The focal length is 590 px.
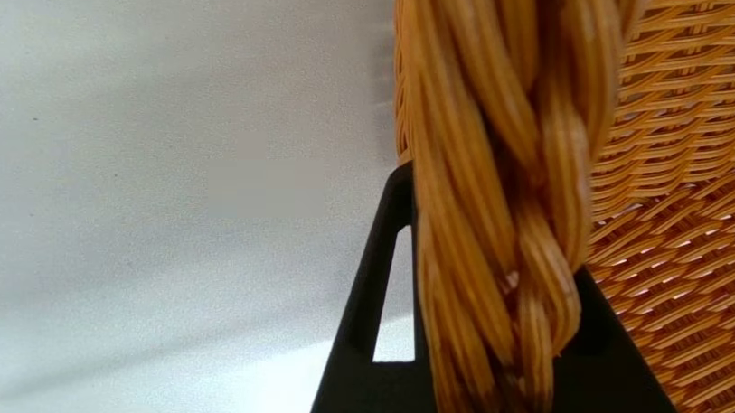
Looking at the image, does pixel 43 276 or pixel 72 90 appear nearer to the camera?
pixel 72 90

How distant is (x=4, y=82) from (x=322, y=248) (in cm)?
9.7

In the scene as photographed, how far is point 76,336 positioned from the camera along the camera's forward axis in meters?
0.183

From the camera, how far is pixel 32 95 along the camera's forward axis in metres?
0.133

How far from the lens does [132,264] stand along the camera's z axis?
0.172 metres

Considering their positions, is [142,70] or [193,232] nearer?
[142,70]

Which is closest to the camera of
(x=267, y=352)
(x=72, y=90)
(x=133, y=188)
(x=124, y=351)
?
(x=72, y=90)

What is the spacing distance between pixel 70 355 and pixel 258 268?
0.206 ft

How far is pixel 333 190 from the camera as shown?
0.178 metres

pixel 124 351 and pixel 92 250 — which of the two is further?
pixel 124 351

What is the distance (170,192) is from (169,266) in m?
0.027

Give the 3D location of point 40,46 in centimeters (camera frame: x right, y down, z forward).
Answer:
(-6.8, -3.3, 12.7)

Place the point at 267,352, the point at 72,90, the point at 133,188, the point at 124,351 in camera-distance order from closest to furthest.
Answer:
the point at 72,90
the point at 133,188
the point at 124,351
the point at 267,352

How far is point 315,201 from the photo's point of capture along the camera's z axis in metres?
0.179

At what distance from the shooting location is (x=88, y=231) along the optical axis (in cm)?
16.0

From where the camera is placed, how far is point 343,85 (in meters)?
0.155

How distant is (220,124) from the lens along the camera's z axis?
151mm

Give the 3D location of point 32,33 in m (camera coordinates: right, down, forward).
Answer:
(-0.068, -0.035, 0.125)

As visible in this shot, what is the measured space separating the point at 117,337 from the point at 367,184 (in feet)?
0.300

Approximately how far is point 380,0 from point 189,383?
15.0 cm

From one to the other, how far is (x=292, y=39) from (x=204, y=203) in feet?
0.174

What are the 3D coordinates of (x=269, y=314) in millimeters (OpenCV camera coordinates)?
(-33, 37, 205)

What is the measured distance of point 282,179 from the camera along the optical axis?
16.9cm
